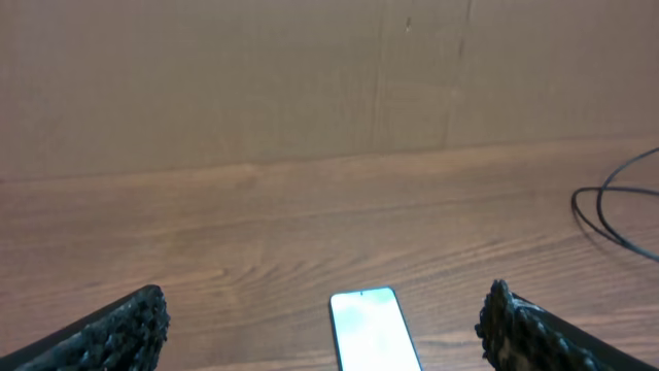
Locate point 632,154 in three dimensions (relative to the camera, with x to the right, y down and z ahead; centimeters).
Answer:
(58.7, -6.2, 64.3)

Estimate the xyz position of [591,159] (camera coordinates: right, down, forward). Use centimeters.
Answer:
(49.4, -5.1, 62.7)

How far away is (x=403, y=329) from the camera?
13.51 inches

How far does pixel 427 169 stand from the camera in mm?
604

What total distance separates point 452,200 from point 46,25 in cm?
65.4

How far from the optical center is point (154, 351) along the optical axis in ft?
0.296

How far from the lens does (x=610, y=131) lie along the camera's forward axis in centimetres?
69.7

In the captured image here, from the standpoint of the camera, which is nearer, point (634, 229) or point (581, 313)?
point (581, 313)

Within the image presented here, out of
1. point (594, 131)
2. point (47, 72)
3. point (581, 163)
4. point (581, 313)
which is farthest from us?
point (594, 131)

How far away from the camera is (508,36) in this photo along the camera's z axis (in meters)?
0.564

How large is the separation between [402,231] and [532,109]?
0.400 m

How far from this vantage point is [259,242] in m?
0.460

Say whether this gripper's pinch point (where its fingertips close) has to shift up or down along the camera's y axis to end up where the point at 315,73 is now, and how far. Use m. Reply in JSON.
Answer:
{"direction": "up", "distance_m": 0.221}

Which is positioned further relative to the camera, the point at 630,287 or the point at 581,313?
the point at 630,287

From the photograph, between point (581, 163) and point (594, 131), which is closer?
point (581, 163)

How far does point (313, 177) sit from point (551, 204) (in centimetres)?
38.4

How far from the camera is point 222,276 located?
41.4 centimetres

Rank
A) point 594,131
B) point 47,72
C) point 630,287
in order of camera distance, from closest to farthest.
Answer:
point 630,287 < point 47,72 < point 594,131

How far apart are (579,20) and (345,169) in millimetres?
472

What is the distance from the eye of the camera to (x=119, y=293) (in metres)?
0.394

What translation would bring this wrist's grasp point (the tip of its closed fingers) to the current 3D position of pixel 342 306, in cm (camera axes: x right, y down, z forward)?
(1.4, 9.8, 27.2)

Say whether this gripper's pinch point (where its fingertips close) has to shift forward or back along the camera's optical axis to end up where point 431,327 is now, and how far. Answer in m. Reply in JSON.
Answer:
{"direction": "forward", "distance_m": 0.259}

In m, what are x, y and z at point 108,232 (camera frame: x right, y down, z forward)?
(-0.321, 0.067, 0.480)

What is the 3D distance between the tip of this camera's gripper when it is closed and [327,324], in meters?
0.287

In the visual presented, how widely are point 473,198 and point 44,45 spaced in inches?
27.10

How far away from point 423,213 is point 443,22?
312 millimetres

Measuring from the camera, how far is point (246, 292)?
394mm
